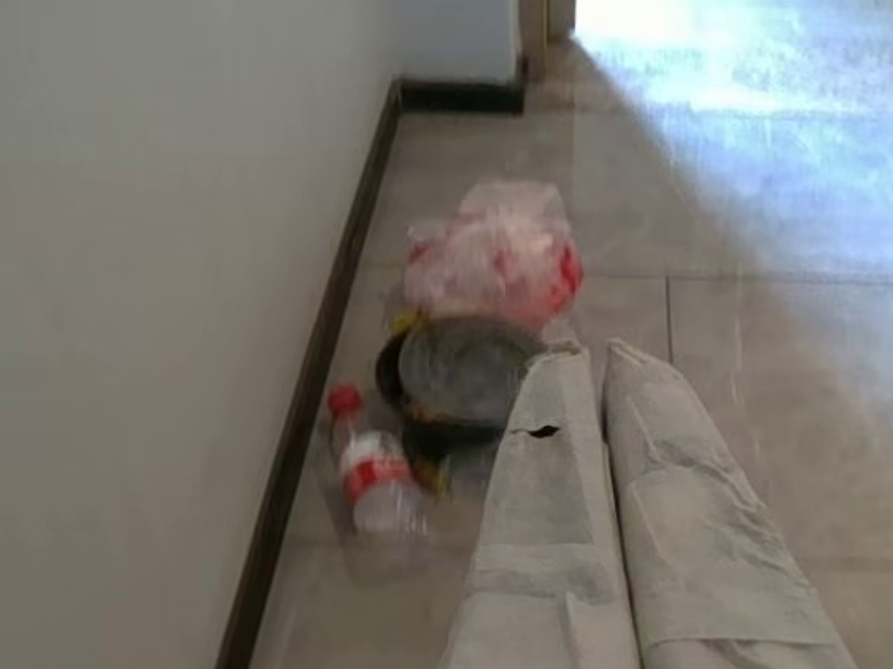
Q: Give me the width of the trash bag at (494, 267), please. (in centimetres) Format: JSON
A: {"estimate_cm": 18.2}
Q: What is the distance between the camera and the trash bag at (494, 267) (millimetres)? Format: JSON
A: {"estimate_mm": 1074}
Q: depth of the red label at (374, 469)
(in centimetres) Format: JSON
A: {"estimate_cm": 93.4}
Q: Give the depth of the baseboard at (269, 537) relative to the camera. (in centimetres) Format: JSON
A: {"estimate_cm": 92.8}
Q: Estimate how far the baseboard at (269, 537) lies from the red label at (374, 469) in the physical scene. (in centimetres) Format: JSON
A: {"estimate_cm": 11.2}
